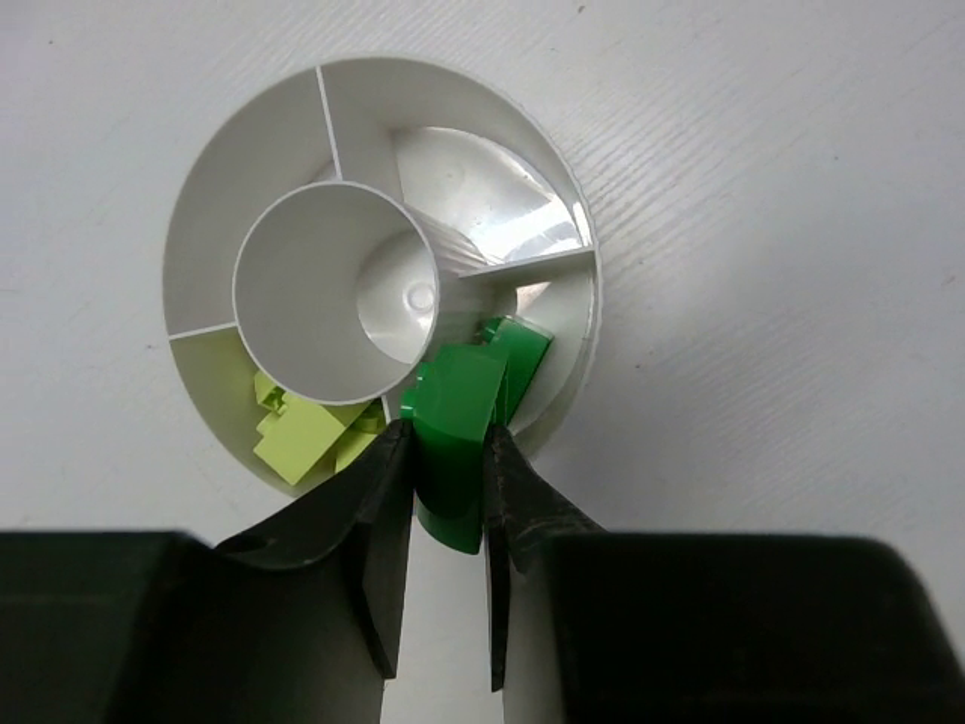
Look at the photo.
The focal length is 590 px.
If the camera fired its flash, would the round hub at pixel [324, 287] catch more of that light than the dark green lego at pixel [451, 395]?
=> no
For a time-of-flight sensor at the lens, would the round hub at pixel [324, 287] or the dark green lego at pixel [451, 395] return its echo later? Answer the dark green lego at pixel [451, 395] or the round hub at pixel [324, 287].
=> the round hub
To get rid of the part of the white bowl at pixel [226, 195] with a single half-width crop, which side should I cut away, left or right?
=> left
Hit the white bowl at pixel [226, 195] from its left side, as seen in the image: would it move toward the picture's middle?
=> yes
